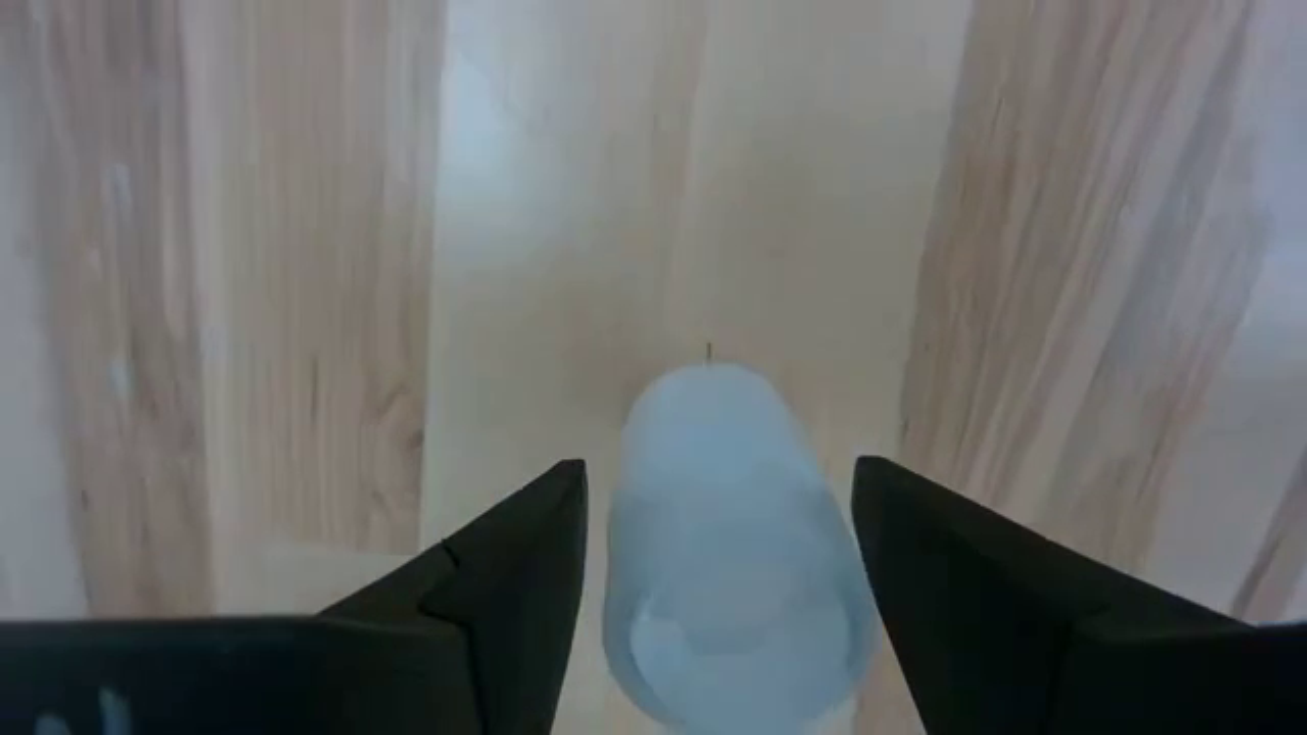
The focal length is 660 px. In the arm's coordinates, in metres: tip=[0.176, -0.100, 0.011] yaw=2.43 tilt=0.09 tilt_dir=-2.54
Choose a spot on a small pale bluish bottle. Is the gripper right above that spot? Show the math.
Small pale bluish bottle: at (730, 550)
Spot straight below the gripper: (721, 490)
Offset right in the picture ≈ -0.002 m
Offset up in the picture ≈ 0.002 m
Picture right, in the arm's axes = (cos(yaw), sin(yaw)) = (cos(2.43), sin(2.43)) = (-0.757, 0.653)
Picture up, in the arm's axes = (-sin(yaw), cos(yaw)) = (-0.653, -0.757)
Move = offset right × picture right + offset up × picture up = -0.002 × (-0.757, 0.653) + 0.002 × (-0.653, -0.757) = (0.000, -0.003) m
Goal = tip + move = (0.176, -0.100) + (0.000, -0.003) = (0.176, -0.103) m
Distance to move = √(0.000² + (-0.003)²) = 0.003 m
Lined up (within 0.02 m)? 0.003 < 0.02, so yes
